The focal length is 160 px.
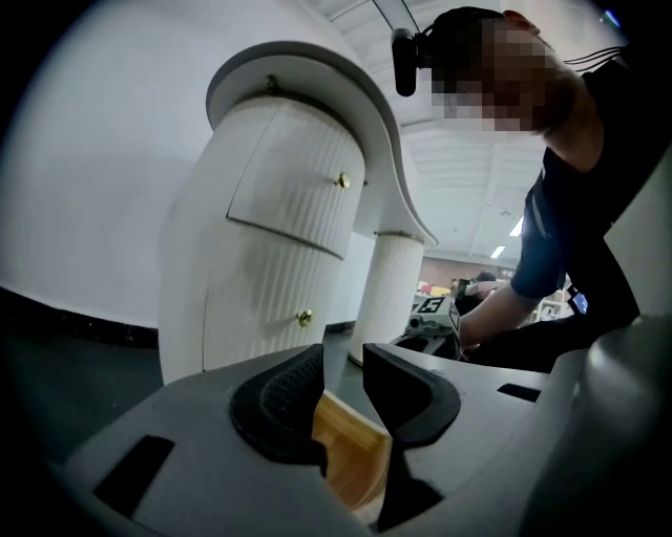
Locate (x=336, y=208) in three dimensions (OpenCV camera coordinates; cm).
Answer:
(-0.4, -10.0, 25.2)

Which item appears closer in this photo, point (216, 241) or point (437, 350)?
point (216, 241)

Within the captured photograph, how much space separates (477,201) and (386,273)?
11.292 feet

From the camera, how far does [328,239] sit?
25.0 cm

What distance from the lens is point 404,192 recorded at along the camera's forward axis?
44.1cm

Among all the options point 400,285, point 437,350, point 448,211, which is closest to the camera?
point 437,350

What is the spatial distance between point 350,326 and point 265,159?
1317 mm

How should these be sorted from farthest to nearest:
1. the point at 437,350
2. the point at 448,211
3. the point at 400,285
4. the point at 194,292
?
the point at 448,211
the point at 400,285
the point at 437,350
the point at 194,292

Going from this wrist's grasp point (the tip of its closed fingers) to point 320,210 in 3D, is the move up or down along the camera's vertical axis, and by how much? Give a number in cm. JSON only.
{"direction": "up", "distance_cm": 14.2}

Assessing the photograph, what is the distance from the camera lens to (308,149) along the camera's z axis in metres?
0.200

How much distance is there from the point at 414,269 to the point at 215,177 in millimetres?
828

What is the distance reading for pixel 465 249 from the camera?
5.063 metres

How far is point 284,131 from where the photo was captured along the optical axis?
0.179 metres

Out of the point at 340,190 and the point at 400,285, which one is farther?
the point at 400,285

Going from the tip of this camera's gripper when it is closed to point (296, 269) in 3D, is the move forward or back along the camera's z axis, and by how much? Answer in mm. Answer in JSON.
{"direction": "forward", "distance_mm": 114}

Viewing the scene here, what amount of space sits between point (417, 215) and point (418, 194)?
128.70 inches

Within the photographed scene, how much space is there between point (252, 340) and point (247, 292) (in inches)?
2.79

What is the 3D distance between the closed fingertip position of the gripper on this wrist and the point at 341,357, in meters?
0.851

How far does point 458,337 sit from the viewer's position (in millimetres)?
238

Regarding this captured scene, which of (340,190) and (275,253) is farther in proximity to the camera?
(340,190)

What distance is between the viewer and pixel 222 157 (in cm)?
15.3

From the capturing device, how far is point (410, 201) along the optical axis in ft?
1.592

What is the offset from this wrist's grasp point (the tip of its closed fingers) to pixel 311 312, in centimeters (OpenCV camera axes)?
(-5.0, 1.3, 12.5)

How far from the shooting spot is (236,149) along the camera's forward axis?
158 millimetres

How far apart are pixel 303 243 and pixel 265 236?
0.055 metres

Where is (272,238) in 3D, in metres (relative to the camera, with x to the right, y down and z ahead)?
(-0.086, -0.039, 0.196)

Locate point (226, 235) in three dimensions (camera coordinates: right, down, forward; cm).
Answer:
(-14.0, -4.1, 17.1)
